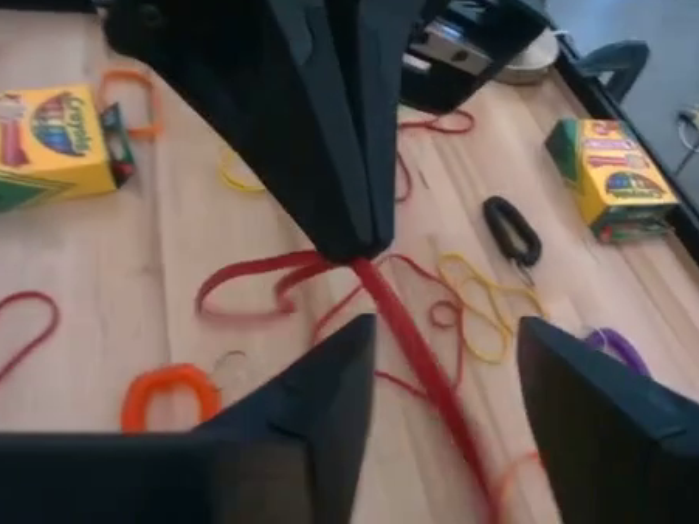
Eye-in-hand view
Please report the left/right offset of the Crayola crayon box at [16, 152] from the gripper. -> left by 9.2 inches
